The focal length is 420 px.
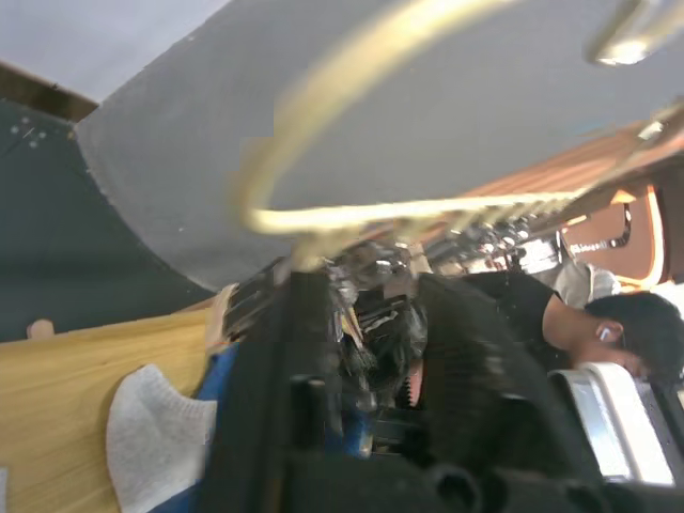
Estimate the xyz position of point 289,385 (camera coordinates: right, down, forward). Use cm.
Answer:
(-0.8, 2.0, 6.8)

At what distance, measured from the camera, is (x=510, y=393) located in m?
0.068

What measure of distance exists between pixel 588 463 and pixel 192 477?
31.6cm

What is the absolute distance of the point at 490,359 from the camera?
7.3 centimetres

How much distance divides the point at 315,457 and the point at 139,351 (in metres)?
0.307

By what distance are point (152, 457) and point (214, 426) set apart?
0.913 ft

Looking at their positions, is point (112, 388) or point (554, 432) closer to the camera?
point (554, 432)

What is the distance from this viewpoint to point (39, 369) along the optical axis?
0.264 meters

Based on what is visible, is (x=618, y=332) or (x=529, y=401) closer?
(x=529, y=401)

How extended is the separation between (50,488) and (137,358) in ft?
0.310

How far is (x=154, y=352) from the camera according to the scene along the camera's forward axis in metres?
0.329

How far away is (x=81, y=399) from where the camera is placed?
27.5 cm

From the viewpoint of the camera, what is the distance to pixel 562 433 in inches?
2.51

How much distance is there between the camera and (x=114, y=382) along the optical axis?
0.971 ft

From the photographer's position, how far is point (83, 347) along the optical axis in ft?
0.953

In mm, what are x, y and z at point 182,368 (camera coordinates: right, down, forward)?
(-128, 87, 342)

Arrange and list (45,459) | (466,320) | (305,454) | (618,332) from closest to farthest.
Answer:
(305,454) < (466,320) < (45,459) < (618,332)

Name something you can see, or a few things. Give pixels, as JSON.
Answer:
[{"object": "person", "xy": [597, 321]}]
